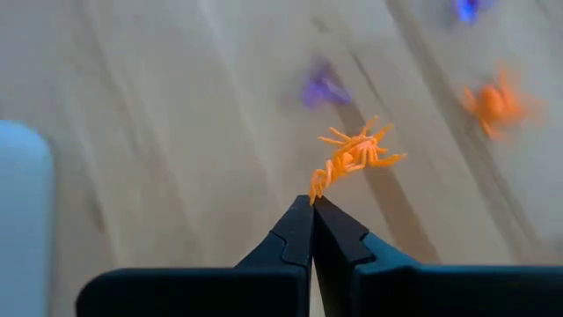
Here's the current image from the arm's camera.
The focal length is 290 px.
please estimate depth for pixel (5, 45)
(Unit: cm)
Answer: 17.2
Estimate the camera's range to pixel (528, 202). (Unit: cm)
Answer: 12.5
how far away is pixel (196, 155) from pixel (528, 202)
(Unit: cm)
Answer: 15.7
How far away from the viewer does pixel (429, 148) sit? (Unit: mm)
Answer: 133
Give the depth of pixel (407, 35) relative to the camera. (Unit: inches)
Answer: 5.5
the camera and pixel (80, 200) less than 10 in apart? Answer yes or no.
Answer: Yes
